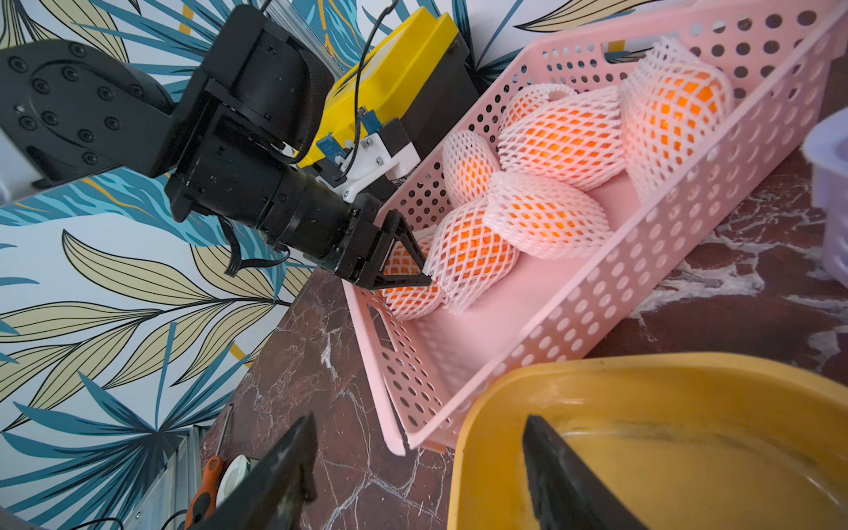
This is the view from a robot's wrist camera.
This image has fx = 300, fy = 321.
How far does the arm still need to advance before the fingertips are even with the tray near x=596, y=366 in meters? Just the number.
0.047
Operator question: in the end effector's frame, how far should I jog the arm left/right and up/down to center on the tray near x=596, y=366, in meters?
0.087 to the right; 0.021 down
